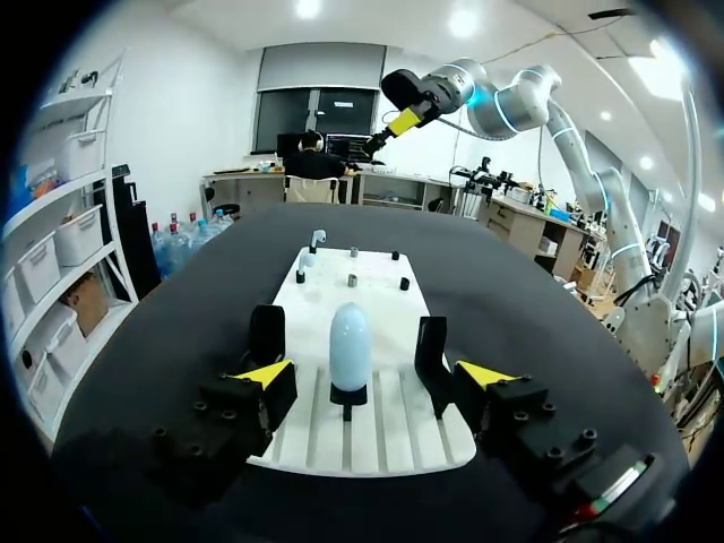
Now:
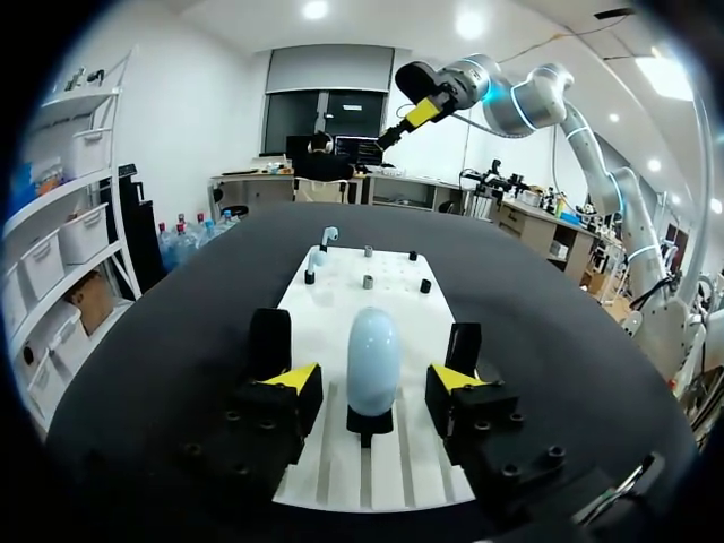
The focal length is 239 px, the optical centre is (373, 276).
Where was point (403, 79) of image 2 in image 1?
[388, 87]
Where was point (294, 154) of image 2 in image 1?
[285, 152]
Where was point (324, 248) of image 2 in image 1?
[313, 249]
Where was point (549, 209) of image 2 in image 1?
[538, 206]
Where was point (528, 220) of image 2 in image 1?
[517, 216]
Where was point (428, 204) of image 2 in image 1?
[418, 201]
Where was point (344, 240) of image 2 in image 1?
[332, 241]
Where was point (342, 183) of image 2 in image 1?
[332, 181]
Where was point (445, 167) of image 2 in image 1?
[434, 165]
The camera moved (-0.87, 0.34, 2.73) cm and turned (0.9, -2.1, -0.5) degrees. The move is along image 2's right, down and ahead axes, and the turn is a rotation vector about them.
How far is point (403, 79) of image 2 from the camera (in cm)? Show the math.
Same point in image 1: (388, 87)
Lens distortion: too large to triangulate
Depth by eye ≈ 28.7 cm
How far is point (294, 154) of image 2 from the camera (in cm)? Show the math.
Same point in image 1: (285, 152)
Lens distortion: too large to triangulate
Depth by eye ≈ 217.3 cm
